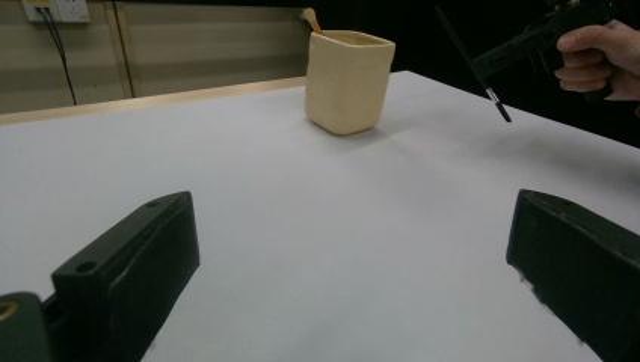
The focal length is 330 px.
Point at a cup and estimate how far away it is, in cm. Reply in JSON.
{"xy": [349, 55], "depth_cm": 35.1}
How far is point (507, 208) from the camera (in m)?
0.32
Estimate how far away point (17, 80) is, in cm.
111.0
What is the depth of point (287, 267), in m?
0.23
